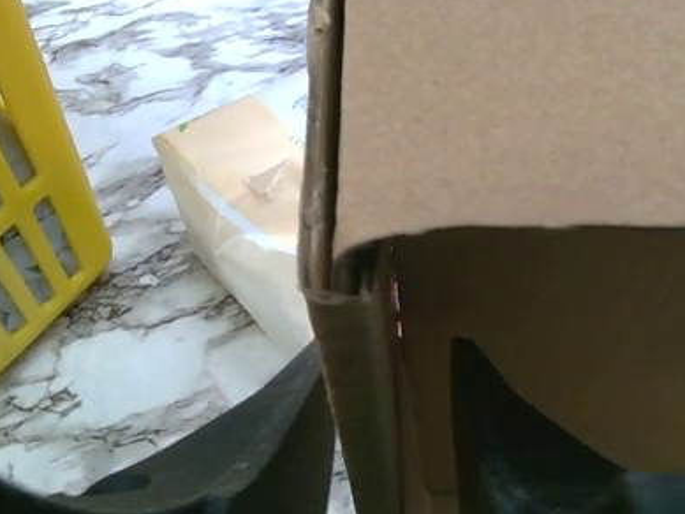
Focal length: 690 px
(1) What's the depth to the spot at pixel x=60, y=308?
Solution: About 10.8 inches from the camera.
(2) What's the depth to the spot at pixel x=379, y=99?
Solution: About 3.3 inches from the camera.
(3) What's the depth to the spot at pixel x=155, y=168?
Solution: About 13.3 inches from the camera.
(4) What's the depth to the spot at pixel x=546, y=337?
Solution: About 6.2 inches from the camera.
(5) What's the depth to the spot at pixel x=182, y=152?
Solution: About 9.5 inches from the camera.
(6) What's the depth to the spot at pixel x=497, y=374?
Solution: About 4.6 inches from the camera.
